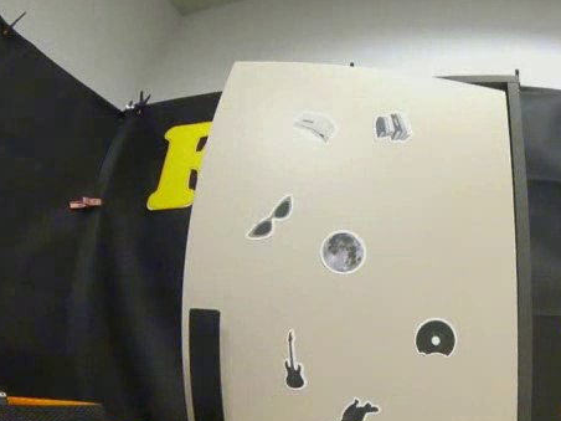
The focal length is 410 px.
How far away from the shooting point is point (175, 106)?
1.227 metres

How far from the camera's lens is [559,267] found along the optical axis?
2.496 ft

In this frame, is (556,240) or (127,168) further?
(127,168)

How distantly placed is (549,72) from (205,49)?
48.44 inches

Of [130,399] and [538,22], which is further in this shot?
[538,22]

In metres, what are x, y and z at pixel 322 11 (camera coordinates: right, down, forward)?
(0.067, -0.853, 1.365)

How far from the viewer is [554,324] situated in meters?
0.719

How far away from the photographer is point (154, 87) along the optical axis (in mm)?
1405

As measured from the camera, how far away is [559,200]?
81.0 cm

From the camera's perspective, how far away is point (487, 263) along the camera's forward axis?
36.1 cm

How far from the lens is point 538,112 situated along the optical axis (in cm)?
92.6

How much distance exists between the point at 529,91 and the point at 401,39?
1.582ft

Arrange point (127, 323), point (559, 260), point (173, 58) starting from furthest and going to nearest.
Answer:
point (173, 58) > point (127, 323) > point (559, 260)

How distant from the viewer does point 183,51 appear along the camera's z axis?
4.827 ft

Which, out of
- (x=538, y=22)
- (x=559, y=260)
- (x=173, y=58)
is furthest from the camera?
(x=173, y=58)

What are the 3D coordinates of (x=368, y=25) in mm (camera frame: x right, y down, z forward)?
(231, -752, 1276)

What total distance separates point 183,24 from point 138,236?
1126mm

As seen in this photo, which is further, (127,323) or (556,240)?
(127,323)

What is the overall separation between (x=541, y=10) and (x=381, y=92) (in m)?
1.349

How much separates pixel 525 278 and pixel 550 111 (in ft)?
2.804

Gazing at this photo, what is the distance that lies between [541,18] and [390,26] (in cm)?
60.0

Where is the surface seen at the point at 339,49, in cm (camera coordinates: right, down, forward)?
(14.2, -61.6, 125.2)

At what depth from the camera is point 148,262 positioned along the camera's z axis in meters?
0.988
